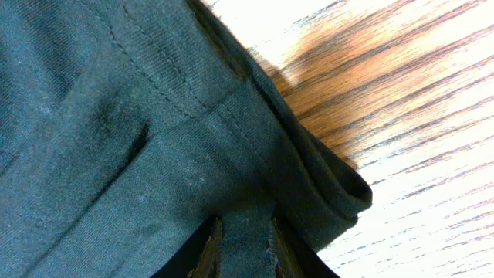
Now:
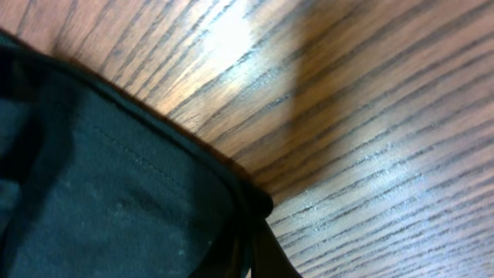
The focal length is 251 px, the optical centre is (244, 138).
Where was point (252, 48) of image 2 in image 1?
out of view
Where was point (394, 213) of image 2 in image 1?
[473, 196]
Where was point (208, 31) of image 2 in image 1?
out of view
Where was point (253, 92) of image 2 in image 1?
[350, 37]
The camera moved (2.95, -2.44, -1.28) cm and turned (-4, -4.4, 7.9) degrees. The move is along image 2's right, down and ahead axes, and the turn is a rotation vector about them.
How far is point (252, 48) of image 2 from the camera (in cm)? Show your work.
Same point in image 1: out of view, so can't triangulate
Estimated depth ≈ 7.7 cm
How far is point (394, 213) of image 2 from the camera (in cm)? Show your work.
Same point in image 1: (473, 196)
Lens distortion: small
With the camera's turn undone = (473, 196) rotated by (4, 4.4, -7.9) degrees = (514, 146)
Disparity in x = 514 - 394 = 120 px
Pixels from centre = 514 - 244 = 270 px
Depth = (focal length * move right - pixels from centre * move ahead) / disparity = (251 * 2.95 - 270 * (-1.28)) / 120 = (740.45 - (-345.6)) / 120 = 1086.05 / 120 = 9.1 cm
